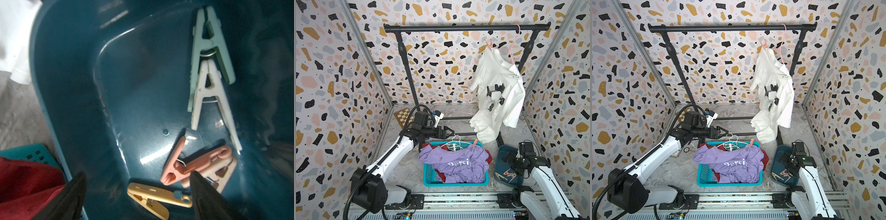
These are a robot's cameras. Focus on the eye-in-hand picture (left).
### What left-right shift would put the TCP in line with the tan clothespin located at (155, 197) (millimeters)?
Right by 20 millimeters.

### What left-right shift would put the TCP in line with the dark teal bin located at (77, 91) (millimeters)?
Left by 64 millimeters.

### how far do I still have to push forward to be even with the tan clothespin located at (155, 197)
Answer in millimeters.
Around 28 millimeters.

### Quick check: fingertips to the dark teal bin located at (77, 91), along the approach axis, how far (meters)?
Around 0.061 meters.

